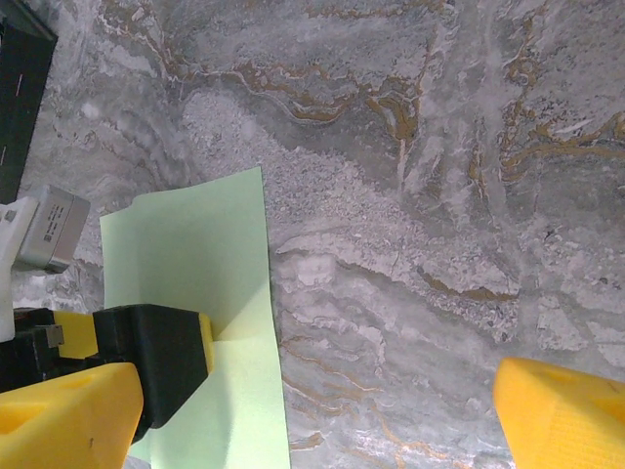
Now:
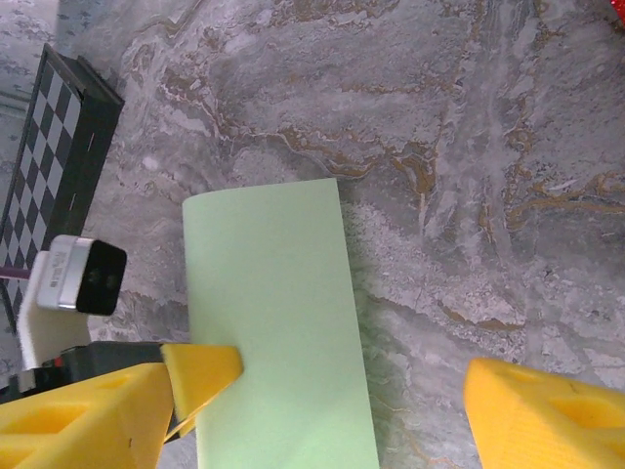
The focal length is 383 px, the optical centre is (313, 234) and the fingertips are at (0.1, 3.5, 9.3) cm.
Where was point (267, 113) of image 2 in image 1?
[221, 47]
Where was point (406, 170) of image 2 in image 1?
[384, 112]
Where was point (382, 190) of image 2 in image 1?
[355, 136]
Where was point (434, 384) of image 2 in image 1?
[410, 361]
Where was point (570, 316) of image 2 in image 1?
[573, 284]
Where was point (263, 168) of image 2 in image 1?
[217, 114]
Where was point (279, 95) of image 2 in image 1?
[235, 24]
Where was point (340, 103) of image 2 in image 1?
[306, 31]
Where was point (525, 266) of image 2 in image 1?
[523, 225]
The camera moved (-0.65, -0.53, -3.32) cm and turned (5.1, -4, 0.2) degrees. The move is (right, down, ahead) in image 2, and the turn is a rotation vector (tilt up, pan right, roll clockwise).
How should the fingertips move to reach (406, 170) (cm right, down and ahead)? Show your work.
In image 1: (384, 112)
Lens distortion: small
Corrected for the turn = (384, 112) rotated by (-5.1, 4, -0.2) degrees = (410, 147)
Shift in y = 147 − 170 = -23 px
Pixels from centre = 147 − 234 = -87 px
Depth = (focal length × move down − pixels from centre × move ahead) ÷ shift = (383 × (-0.53) − (-87) × (-3.32)) ÷ (-23) = (-202.99 − 288.84) ÷ (-23) = -491.83 ÷ (-23) = 21.4 cm
Right of the camera = (x − centre x) × depth ÷ focal length = (406 − 313) × 21.4 ÷ 383 = 5.2 cm
Down from the camera = (y − centre y) × depth ÷ focal length = (170 − 234) × 21.4 ÷ 383 = -3.6 cm
From the fingertips = (right, down, depth) − fingertips = (5.2, -3.6, 21.4) − (0.1, 3.5, 9.3) = (5.1, -7.1, 12.1) cm
Between the fingers? no
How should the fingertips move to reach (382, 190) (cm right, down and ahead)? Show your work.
In image 1: (355, 136)
Lens distortion: small
Corrected for the turn = (355, 136) rotated by (-5.1, 4, -0.2) degrees = (381, 171)
Shift in y = 171 − 190 = -19 px
Pixels from centre = 171 − 234 = -63 px
Depth = (focal length × move down − pixels from centre × move ahead) ÷ shift = (383 × (-0.53) − (-63) × (-3.32)) ÷ (-19) = (-202.99 − 209.16) ÷ (-19) = -412.15 ÷ (-19) = 21.7 cm
Right of the camera = (x − centre x) × depth ÷ focal length = (382 − 313) × 21.7 ÷ 383 = 3.9 cm
Down from the camera = (y − centre y) × depth ÷ focal length = (190 − 234) × 21.7 ÷ 383 = -2.5 cm
From the fingertips = (right, down, depth) − fingertips = (3.9, -2.5, 21.7) − (0.1, 3.5, 9.3) = (3.8, -6.0, 12.4) cm
Between the fingers? no
